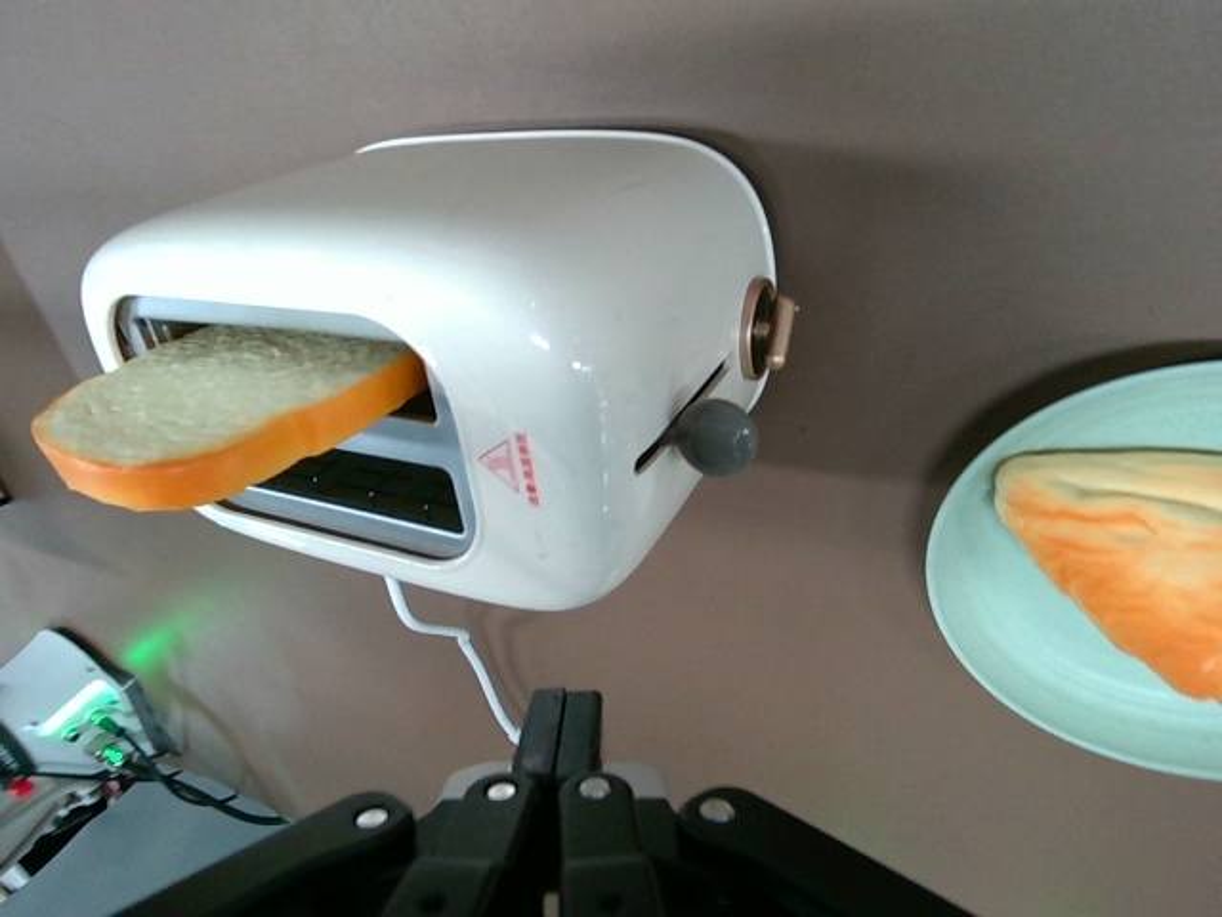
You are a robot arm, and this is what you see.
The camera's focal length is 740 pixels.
How broad is the grey lever knob? (Unit: mm) Roughly is fine. Return JSON.
Answer: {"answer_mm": 23}
Need depth of the bread slice at [214, 411] from the camera. (Unit: mm) Roughly is fine. Return JSON.
Answer: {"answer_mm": 203}
How far is the grey lever knob at [715, 434] located from the bread slice at [214, 411]? (Unit: mm) Roughly is fine. Return JSON.
Answer: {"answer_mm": 140}
From the camera, how far is the grey lever knob? (Unit: mm) Roughly is fine. Return JSON.
Answer: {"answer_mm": 209}
